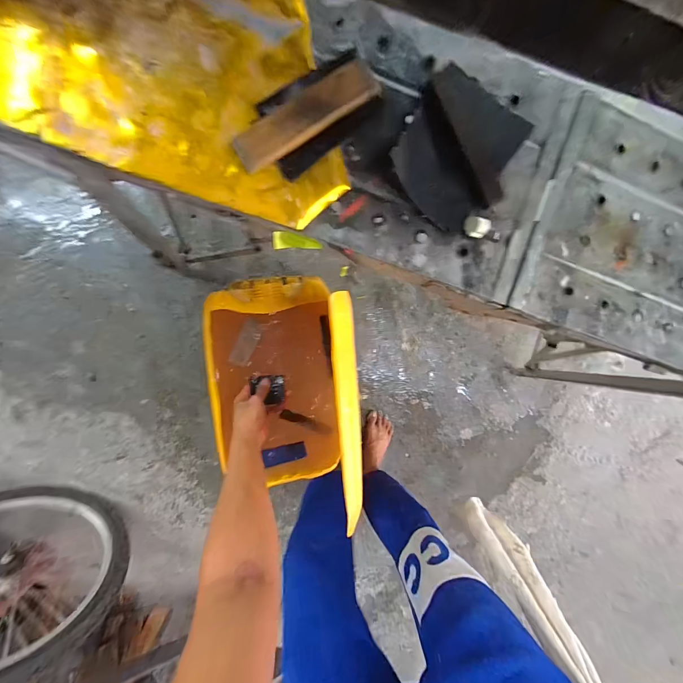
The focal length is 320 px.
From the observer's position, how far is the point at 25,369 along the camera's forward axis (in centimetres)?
102.5

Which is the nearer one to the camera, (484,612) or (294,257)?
(484,612)

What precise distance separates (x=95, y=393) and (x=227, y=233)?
65.2 cm

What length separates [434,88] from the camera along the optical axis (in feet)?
1.06

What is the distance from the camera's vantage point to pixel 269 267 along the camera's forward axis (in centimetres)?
102.3

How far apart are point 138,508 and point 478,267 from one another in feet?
4.08

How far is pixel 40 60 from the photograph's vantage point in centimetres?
29.9

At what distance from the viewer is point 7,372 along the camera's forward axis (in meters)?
1.00

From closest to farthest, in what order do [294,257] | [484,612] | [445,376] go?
[484,612], [294,257], [445,376]

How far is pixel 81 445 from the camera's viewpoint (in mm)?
1025

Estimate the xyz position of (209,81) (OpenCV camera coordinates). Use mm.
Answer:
(-127, -250, 312)

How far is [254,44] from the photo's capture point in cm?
31.4

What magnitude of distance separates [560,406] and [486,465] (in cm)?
34.8

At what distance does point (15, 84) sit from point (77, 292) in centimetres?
86.1

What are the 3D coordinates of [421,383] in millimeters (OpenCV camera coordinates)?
(280, 148, 1137)

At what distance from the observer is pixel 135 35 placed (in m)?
0.30

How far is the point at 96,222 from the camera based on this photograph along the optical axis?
37.76 inches

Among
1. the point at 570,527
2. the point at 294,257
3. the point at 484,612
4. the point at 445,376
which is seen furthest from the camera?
the point at 570,527

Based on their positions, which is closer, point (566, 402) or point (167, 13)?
point (167, 13)

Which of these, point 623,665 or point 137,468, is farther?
point 623,665

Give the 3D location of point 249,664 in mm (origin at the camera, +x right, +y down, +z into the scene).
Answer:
(-70, 246, 247)

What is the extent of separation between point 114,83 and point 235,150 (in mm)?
124

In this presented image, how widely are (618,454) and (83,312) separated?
1.93 meters
